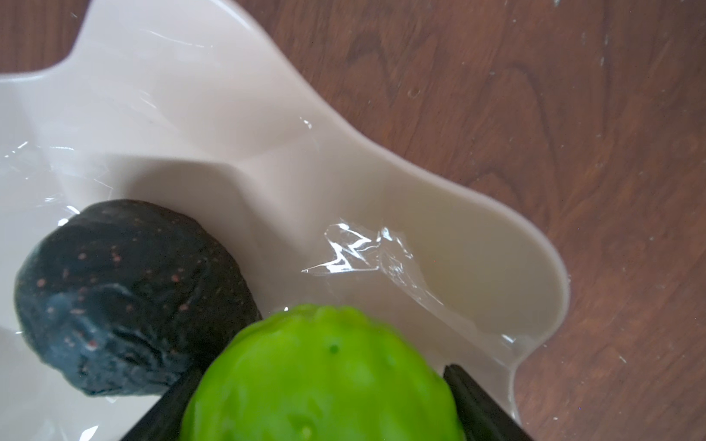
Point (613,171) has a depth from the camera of 13.5 cm.
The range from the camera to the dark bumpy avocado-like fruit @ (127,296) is 7.6 cm.
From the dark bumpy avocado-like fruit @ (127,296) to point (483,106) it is 14.3 cm.
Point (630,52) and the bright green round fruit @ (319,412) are 16.6 cm apart.
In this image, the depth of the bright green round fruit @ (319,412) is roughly 6.2 cm.
